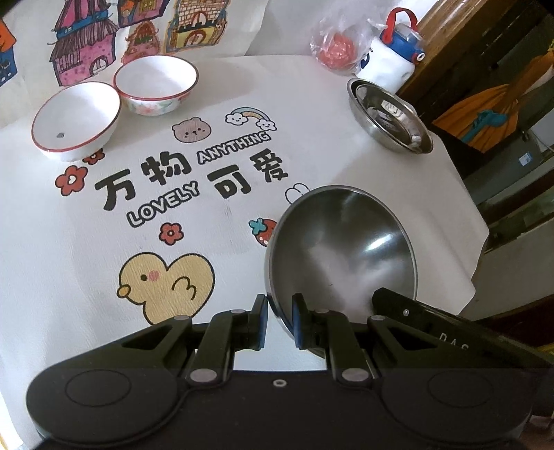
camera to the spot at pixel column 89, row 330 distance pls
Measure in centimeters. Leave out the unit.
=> 13.5
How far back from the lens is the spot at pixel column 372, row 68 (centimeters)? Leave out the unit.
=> 38.8
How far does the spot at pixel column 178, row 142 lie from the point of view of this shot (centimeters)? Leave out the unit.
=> 21.9
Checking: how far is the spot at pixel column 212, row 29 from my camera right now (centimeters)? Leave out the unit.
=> 24.2
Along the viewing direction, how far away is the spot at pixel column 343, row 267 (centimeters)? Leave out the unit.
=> 19.6
